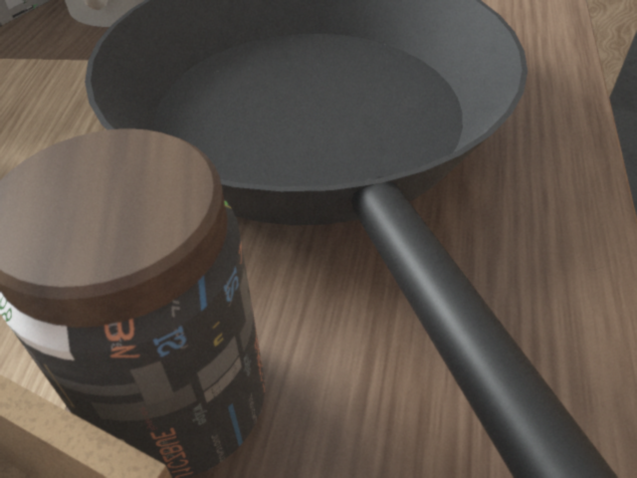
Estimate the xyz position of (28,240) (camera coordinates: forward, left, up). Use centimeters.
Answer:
(14.0, 7.0, 0.0)

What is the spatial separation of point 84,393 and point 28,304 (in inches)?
1.42

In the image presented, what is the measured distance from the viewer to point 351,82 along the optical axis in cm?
37.4

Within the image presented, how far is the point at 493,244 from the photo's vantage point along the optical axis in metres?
0.282

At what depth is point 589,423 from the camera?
0.720 ft

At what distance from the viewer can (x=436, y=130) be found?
1.108 ft

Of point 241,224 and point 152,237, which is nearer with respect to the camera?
point 152,237

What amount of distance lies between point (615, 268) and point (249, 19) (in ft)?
0.940

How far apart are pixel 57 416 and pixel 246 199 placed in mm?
136

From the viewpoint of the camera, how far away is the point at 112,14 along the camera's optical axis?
433mm

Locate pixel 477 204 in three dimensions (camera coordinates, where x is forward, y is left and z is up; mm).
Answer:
(301, -82, 18)

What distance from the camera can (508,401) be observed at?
15.6 cm

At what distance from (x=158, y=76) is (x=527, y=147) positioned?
22.9 centimetres

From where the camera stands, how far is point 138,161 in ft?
0.522

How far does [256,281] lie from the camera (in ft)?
0.884

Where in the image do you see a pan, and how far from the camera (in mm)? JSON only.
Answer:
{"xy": [347, 126], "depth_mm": 342}

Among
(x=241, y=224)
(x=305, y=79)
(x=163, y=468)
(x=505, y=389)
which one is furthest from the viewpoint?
(x=305, y=79)

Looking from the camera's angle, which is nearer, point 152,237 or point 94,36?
point 152,237
